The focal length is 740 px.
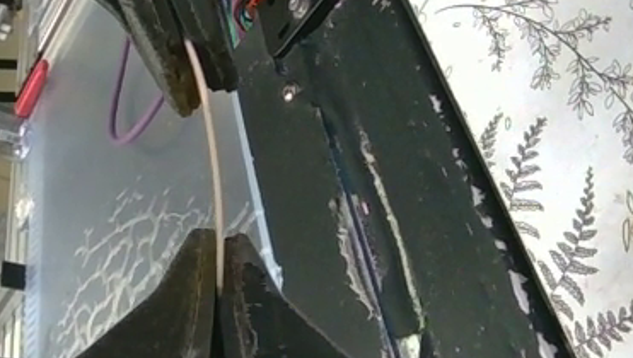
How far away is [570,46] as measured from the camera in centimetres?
27.4

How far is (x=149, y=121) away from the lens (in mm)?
559

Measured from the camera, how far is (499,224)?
0.280m

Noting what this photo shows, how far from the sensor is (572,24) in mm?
276

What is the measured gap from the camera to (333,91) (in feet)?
1.254

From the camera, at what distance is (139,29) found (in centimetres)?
10.7

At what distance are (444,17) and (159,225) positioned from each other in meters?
0.261

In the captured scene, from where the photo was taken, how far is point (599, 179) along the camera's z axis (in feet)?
0.830

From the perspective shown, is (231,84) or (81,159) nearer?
(231,84)

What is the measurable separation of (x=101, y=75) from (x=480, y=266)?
505mm

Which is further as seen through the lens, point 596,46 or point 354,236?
point 354,236

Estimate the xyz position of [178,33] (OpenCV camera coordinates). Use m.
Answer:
(-0.021, -0.022, 0.107)

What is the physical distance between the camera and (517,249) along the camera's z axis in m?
0.271

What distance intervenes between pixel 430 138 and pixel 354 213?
5.1 centimetres

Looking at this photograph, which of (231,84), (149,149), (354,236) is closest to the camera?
(231,84)

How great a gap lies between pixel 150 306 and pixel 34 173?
75.5 cm

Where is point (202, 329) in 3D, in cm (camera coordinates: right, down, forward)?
(-1.4, 1.9, 9.1)

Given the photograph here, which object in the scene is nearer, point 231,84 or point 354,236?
point 231,84

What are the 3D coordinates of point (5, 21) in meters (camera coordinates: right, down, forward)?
(-0.555, -0.282, 1.251)

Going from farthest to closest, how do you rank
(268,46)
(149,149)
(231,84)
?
(149,149) → (268,46) → (231,84)

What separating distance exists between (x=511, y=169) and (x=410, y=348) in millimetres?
79

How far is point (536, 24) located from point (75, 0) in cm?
67.1

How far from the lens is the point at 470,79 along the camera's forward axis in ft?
1.016
